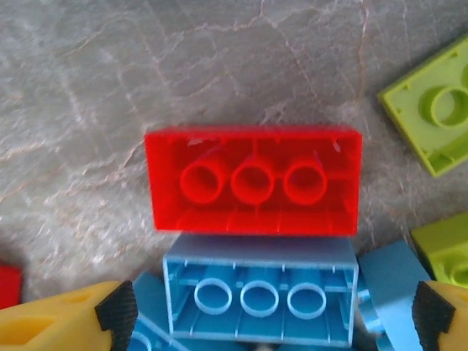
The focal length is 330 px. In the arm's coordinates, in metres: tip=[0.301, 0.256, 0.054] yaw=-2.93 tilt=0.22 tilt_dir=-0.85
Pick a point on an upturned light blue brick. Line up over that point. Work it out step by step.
Upturned light blue brick: pixel (260, 300)
Going straight down, the gripper lands at: (278, 270)
Offset right in the picture ~ -0.006 m
Offset up in the picture ~ -0.014 m
Picture right, in the arm's axes = (cos(yaw), sin(yaw)) = (cos(-2.93), sin(-2.93)) = (-0.978, -0.210)
Picture up, in the arm's axes = (-sin(yaw), cos(yaw)) = (0.210, -0.978)
Move = offset right * picture right + offset up * picture up = -0.006 * (-0.978, -0.210) + (-0.014) * (0.210, -0.978) = (0.003, 0.015) m
New position = tip + move = (0.301, 0.256) + (0.003, 0.015) = (0.304, 0.271) m
Distance to move = sqrt(0.003**2 + 0.015**2) = 0.015 m
Lined up before the move (within 0.02 m)? 0.015 < 0.02, so yes
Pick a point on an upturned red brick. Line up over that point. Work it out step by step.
Upturned red brick: pixel (254, 180)
Going straight down, the gripper lands at: (278, 270)
Offset right in the picture ~ -0.008 m
Offset up in the picture ~ 0.029 m
Picture right, in the arm's axes = (cos(yaw), sin(yaw)) = (cos(-2.93), sin(-2.93)) = (-0.978, -0.210)
Picture up, in the arm's axes = (-sin(yaw), cos(yaw)) = (0.210, -0.978)
Move = offset right * picture right + offset up * picture up = -0.008 * (-0.978, -0.210) + 0.029 * (0.210, -0.978) = (0.014, -0.027) m
New position = tip + move = (0.301, 0.256) + (0.014, -0.027) = (0.315, 0.229) m
Distance to move = sqrt(0.014**2 + (-0.027)**2) = 0.030 m
Lined up before the move (within 0.02 m)? 0.030 >= 0.02, so no
